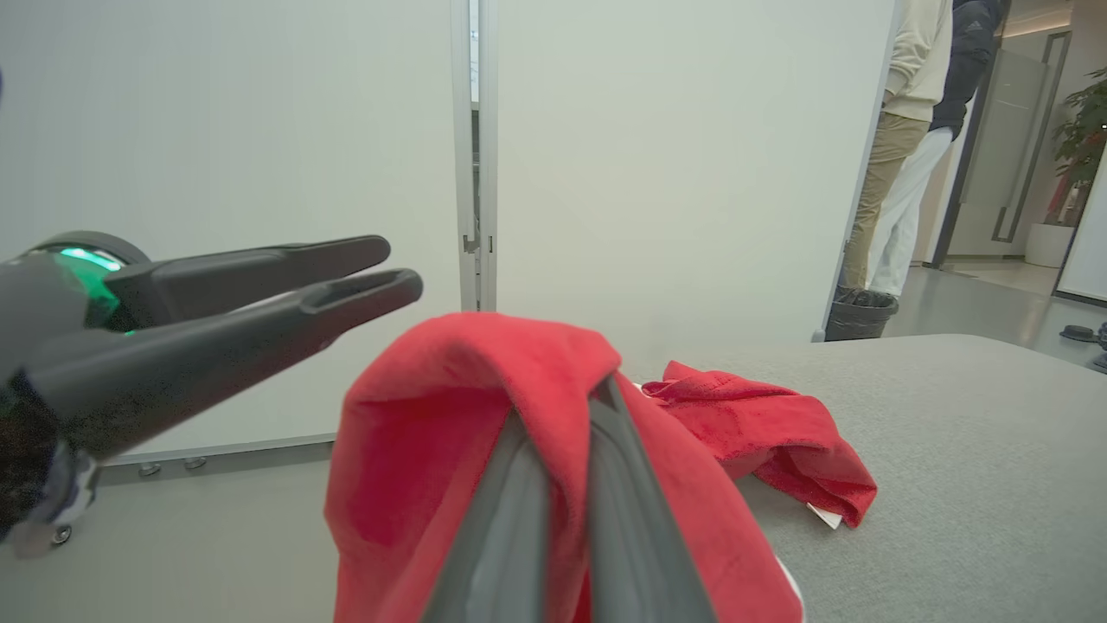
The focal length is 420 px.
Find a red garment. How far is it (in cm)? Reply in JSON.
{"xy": [766, 429], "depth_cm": 33.1}
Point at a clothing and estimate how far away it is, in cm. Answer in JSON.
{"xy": [897, 226], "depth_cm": 218.4}
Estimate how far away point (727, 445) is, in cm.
33.4
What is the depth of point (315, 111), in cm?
74.0
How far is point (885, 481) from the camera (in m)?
0.396
